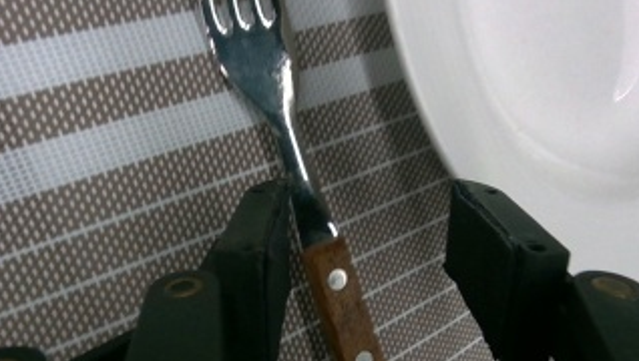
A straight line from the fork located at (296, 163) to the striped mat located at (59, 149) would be 6.0 cm long.
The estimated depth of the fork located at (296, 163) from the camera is 12.8 cm.
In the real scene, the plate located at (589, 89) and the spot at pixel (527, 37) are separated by 3.8 cm, point to point.
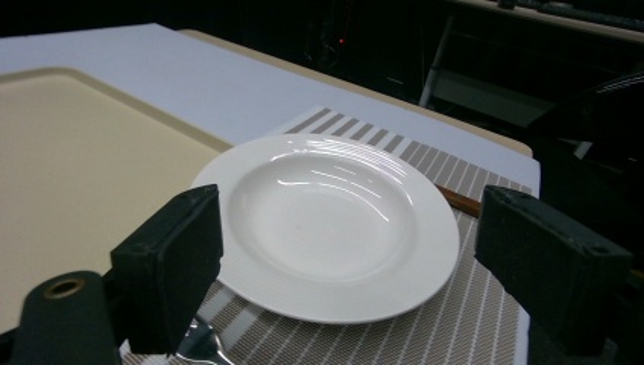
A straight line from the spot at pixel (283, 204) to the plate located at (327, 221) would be 4.2 cm long.
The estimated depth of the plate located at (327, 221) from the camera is 28.3 cm.
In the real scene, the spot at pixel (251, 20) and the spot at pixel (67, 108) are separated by 123.8 cm, point to point.
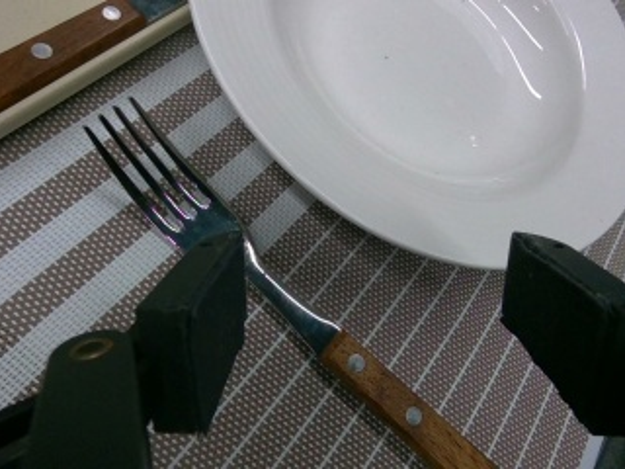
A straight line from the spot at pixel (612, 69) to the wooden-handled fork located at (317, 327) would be 18.9 cm long.
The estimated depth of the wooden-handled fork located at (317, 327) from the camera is 15.0 cm.
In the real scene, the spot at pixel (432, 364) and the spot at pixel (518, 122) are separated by 12.1 cm, point to point.
